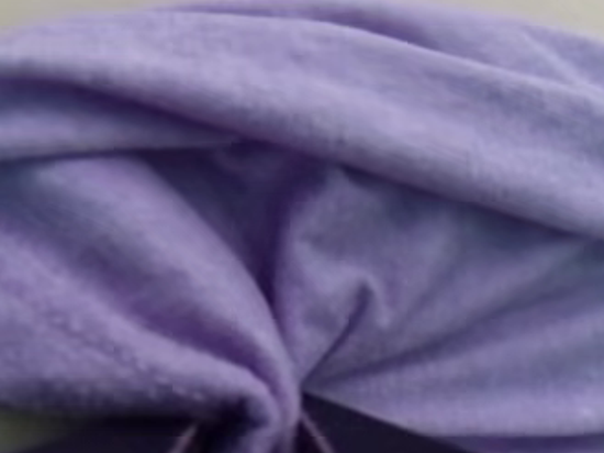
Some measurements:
Is it the spot at pixel 436,169 or the spot at pixel 557,320 that's closer to the camera?
Answer: the spot at pixel 436,169
Is the spot at pixel 197,70 more distant from the camera than 20 cm?
Answer: no
Please compute the straight-line distance between the spot at pixel 245,336 and the spot at pixel 197,70. [cm]
Answer: approximately 4.3 cm
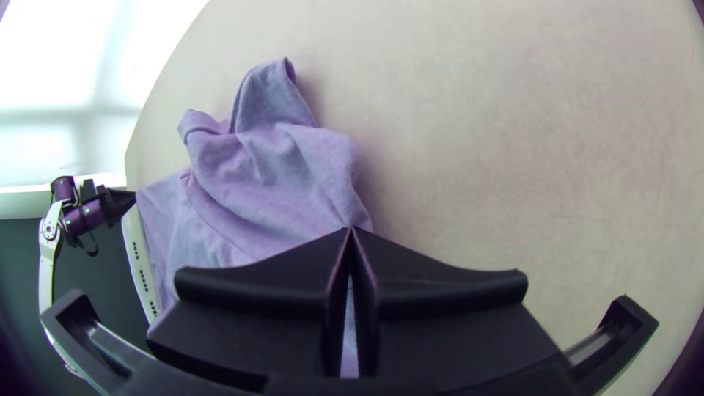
Is it the spot at pixel 190,32 or the spot at pixel 382,22 that's closer to the camera?
Answer: the spot at pixel 382,22
Is the spot at pixel 283,79 more distant from the camera than 10 cm?
Answer: yes
Please compute the straight-line distance between the spot at pixel 494,203 and the spot at pixel 283,79. [cm]
Answer: approximately 12.9 cm
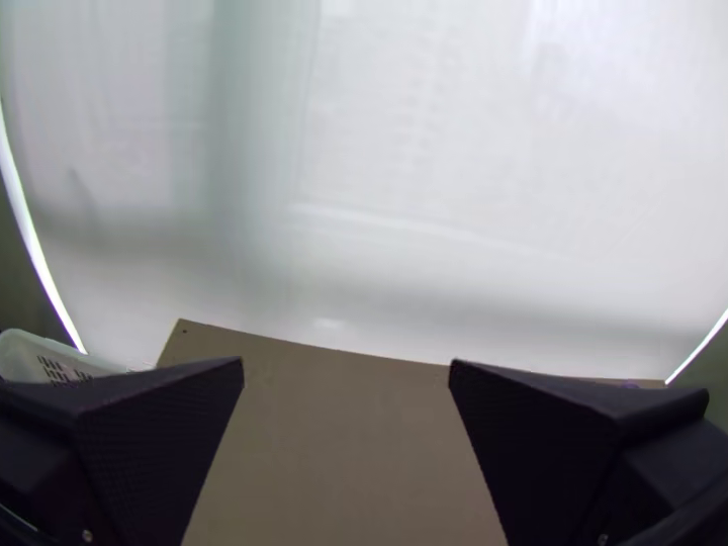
Is it the spot at pixel 373,305 or the spot at pixel 340,439 that's closer to the camera?
Answer: the spot at pixel 340,439
Is the spot at pixel 515,516 more distant from the camera than 10 cm?
Answer: no
Please compute the straight-line distance between the spot at pixel 434,395 and the spot at pixel 96,422. [cm]
Answer: approximately 57.8 cm
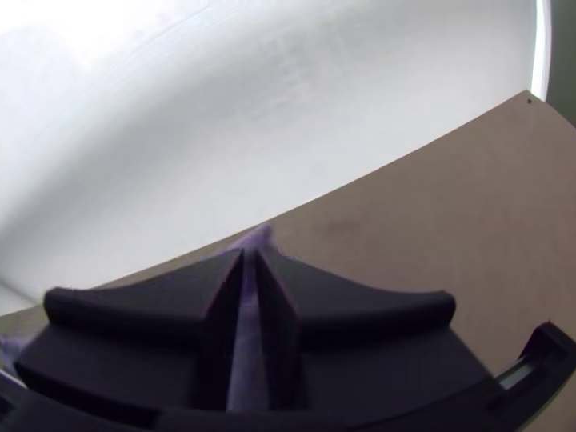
Is it the spot at pixel 336,163 or the spot at pixel 410,266 that's closer to the camera?
Answer: the spot at pixel 410,266
Is the spot at pixel 242,205 more distant from the camera than 20 cm?
Answer: yes
Please compute the straight-line distance between the spot at pixel 242,205 and the spot at pixel 298,69. [cm]
Answer: approximately 18.6 cm
